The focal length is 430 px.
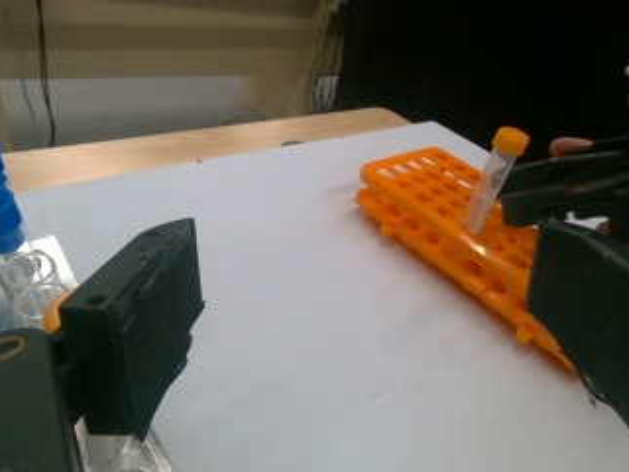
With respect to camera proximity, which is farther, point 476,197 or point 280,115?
point 280,115

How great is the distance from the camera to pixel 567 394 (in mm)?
286

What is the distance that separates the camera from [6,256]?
149 mm

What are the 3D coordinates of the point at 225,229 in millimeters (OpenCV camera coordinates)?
(-73, -6, 351)

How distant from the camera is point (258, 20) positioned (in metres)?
1.64

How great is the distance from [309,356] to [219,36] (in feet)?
5.24

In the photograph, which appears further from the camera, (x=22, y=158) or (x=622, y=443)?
(x=22, y=158)

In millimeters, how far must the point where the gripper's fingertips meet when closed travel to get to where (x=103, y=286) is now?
62

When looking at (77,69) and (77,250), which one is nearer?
(77,250)

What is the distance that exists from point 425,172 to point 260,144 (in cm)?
22.0

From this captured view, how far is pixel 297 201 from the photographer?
40.7cm

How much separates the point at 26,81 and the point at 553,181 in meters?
1.53

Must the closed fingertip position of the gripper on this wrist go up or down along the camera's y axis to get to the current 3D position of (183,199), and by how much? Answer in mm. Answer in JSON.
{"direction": "up", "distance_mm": 34}

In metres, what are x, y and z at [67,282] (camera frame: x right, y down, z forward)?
(-0.106, 0.020, 0.185)

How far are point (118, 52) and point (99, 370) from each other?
1617mm

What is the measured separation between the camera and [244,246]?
1.111 ft

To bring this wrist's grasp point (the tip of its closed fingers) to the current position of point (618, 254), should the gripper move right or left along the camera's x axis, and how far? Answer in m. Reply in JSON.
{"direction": "right", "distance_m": 0.045}

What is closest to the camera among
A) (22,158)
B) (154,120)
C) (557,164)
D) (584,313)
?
(584,313)

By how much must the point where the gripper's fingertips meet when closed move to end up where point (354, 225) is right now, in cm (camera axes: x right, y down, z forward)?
(2.6, -1.2, 28.3)

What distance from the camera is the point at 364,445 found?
0.752 ft

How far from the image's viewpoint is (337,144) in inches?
20.68

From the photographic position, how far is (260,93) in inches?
86.05

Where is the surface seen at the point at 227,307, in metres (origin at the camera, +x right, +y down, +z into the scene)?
(-0.058, 0.048, 0.286)

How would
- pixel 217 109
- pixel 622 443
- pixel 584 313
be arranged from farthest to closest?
pixel 217 109 > pixel 622 443 > pixel 584 313

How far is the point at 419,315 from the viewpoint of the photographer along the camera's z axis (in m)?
0.32

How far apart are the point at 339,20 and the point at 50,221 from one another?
173.7 cm

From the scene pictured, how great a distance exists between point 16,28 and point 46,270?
140.7 cm
